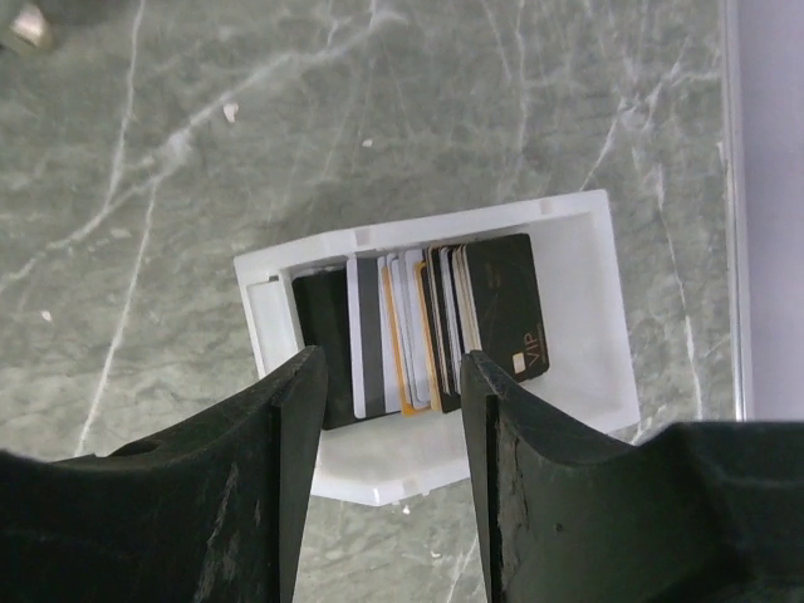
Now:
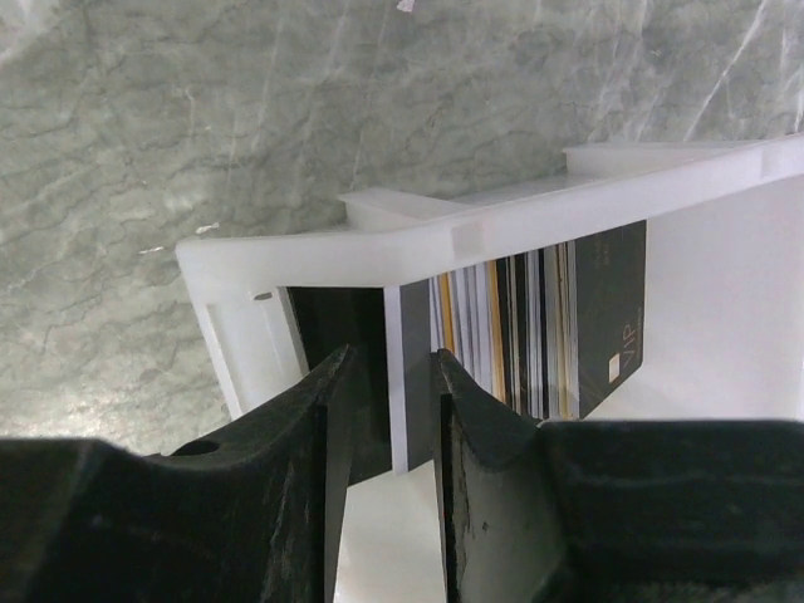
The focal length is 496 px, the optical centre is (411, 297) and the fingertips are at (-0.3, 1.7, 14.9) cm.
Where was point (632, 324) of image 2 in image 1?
[533, 334]
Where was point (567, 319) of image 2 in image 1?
[471, 320]
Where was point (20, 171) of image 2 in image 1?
[163, 227]
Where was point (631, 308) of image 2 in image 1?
[529, 322]
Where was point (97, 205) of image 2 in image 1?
[196, 246]
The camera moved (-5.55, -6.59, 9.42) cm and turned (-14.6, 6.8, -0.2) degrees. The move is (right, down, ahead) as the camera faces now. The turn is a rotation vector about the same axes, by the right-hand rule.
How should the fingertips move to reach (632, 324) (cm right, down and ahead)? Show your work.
Same point in image 1: (533, 334)
Lens distortion: small
Corrected for the turn = (533, 334) rotated by (14.6, -6.8, 0.2) degrees = (473, 207)
Disparity in x = 473 - 632 = -159 px
Pixels from centre = 473 - 411 = 62 px
Depth = (focal length * move right - pixels from centre * move ahead) / disparity = (496 * (-5.55) - 62 * 9.42) / (-159) = (-2752.8 - 584.04) / (-159) = -3336.84 / (-159) = 21.0 cm
Right of the camera = (x - centre x) * depth / focal length = (632 - 411) * 21.0 / 496 = 9.4 cm
Down from the camera = (y - centre y) * depth / focal length = (324 - 297) * 21.0 / 496 = 1.1 cm
From the fingertips = (right, down, depth) - fingertips = (9.4, 1.1, 21.0) - (-0.3, 1.7, 14.9) = (9.7, -0.6, 6.1) cm
Between the fingers? no
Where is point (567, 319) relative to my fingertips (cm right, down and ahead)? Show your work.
Same point in image 1: (471, 320)
Lens distortion: small
Corrected for the turn = (471, 320) rotated by (14.6, -6.8, 0.2) degrees = (412, 192)
Disparity in x = 412 - 567 = -155 px
Pixels from centre = 412 - 411 = 1 px
Depth = (focal length * move right - pixels from centre * move ahead) / disparity = (496 * (-5.55) - 1 * 9.42) / (-155) = (-2752.8 - 9.42) / (-155) = -2762.22 / (-155) = 17.8 cm
Right of the camera = (x - centre x) * depth / focal length = (567 - 411) * 17.8 / 496 = 5.6 cm
Down from the camera = (y - centre y) * depth / focal length = (319 - 297) * 17.8 / 496 = 0.8 cm
From the fingertips = (right, down, depth) - fingertips = (5.6, 0.8, 17.8) - (-0.3, 1.7, 14.9) = (5.9, -0.9, 2.9) cm
Between the fingers? no
